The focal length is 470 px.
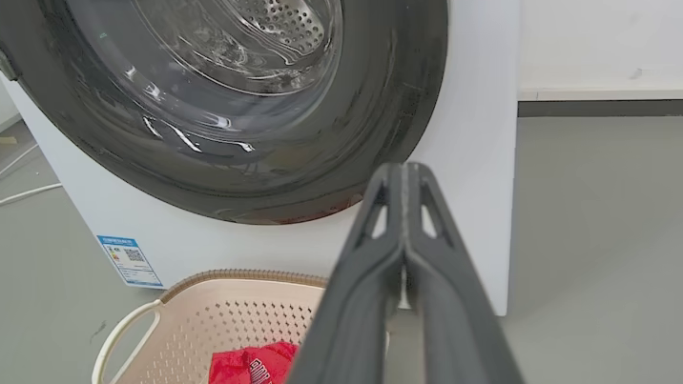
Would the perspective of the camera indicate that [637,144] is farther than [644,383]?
Yes

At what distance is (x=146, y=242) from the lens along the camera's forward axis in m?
0.737

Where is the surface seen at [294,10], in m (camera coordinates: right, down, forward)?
(-0.051, -0.193, 0.494)

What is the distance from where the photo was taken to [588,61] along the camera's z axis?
955mm

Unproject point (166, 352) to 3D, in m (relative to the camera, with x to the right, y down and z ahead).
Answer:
(-0.216, 0.198, 0.627)

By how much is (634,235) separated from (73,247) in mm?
1047

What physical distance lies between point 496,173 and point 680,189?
556 millimetres

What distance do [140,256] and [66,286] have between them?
0.825 ft

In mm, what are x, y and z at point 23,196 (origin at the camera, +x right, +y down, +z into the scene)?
(-753, 8, 1196)

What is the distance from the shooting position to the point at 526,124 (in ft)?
3.472

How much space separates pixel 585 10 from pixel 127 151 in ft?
2.860

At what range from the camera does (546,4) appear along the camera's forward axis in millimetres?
907

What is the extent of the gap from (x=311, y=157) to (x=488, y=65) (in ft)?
0.665

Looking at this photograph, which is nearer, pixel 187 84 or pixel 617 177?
pixel 187 84

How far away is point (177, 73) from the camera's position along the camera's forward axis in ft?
1.941

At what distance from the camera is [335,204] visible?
51.4cm

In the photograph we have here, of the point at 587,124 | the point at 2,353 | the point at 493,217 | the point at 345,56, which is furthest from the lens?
the point at 587,124

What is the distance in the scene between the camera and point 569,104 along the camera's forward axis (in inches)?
40.27

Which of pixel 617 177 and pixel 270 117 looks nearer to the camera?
pixel 270 117

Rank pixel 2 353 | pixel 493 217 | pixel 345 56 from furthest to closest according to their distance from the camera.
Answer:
pixel 2 353 > pixel 493 217 > pixel 345 56

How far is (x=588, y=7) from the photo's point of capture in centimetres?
88.7

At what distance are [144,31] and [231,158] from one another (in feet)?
0.603

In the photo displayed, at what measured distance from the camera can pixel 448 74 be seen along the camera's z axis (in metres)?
0.436
